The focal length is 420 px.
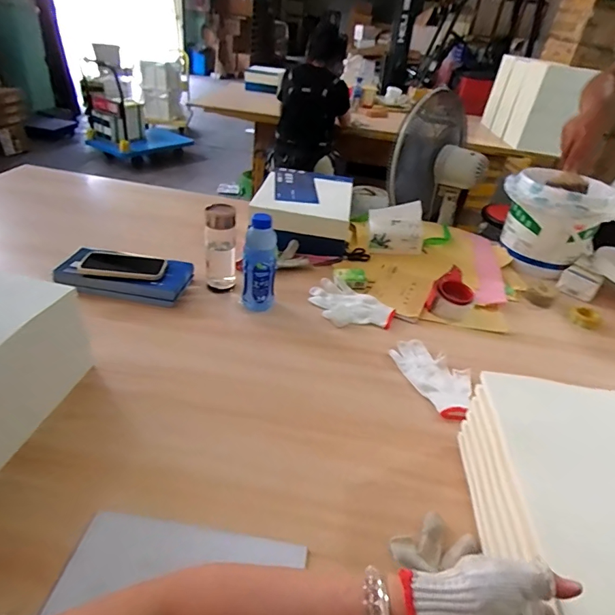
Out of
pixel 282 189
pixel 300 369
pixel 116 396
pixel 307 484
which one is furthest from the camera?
pixel 282 189

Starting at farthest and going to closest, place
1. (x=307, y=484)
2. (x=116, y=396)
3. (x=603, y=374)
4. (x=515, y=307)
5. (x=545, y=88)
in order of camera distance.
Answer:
(x=545, y=88)
(x=515, y=307)
(x=603, y=374)
(x=116, y=396)
(x=307, y=484)

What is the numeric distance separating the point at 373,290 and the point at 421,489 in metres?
0.486

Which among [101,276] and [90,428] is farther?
[101,276]

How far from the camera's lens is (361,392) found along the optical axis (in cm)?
73.4

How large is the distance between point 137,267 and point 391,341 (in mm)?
541

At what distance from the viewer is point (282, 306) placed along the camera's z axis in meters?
0.911

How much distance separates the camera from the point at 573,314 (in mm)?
991

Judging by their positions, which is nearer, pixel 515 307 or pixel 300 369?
pixel 300 369

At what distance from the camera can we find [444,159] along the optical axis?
1.287 m

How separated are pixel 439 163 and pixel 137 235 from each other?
94.3 centimetres

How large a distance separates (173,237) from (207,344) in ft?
2.006

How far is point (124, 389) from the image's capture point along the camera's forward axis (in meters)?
0.670

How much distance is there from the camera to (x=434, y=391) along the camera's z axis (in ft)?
2.441

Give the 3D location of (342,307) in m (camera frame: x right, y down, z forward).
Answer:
(0.074, 0.000, 0.908)

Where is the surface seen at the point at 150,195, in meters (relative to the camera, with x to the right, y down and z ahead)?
(-0.482, -0.344, 1.303)

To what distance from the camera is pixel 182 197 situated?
1.316 m

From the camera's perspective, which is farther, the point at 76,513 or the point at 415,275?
the point at 415,275

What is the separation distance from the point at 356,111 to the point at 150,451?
8.386ft

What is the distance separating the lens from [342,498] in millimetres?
586

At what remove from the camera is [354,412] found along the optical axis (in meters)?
0.695

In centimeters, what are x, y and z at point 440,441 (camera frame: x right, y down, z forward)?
(20.7, 20.9, 66.0)

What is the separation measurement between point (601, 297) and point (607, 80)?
603mm
